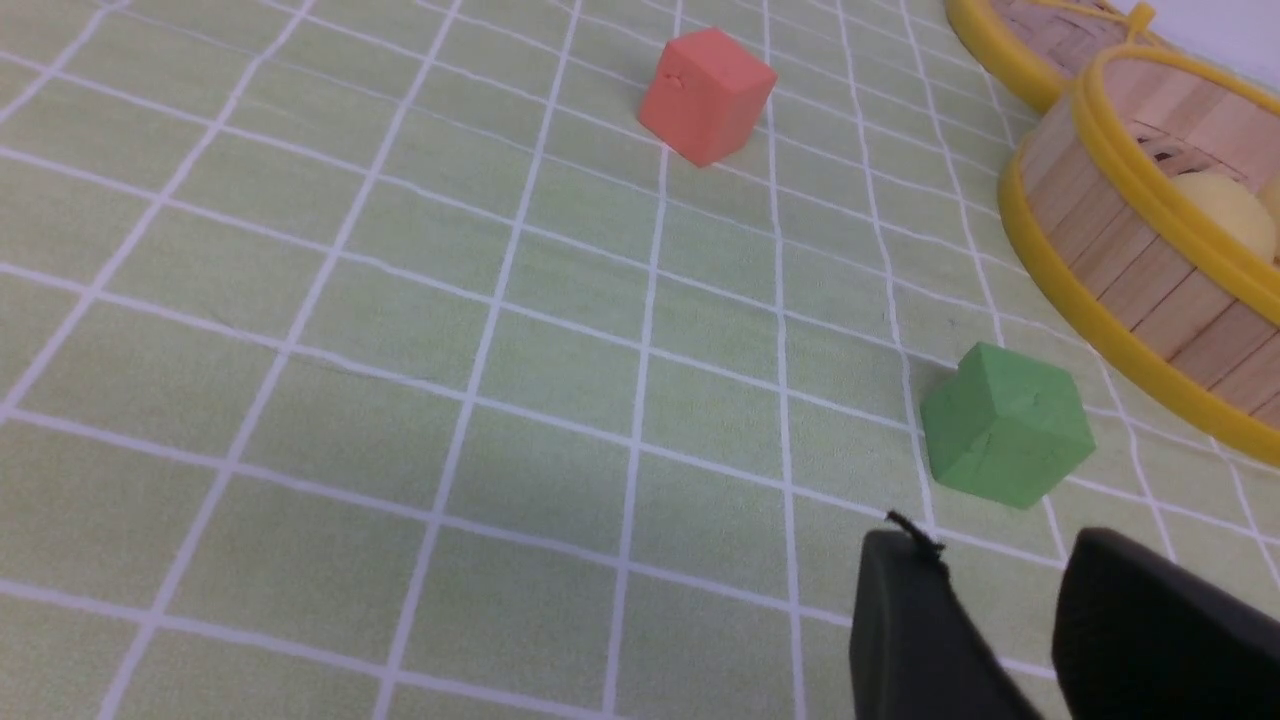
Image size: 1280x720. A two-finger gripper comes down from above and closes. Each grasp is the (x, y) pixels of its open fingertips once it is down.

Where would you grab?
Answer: [[902, 398], [1067, 503]]

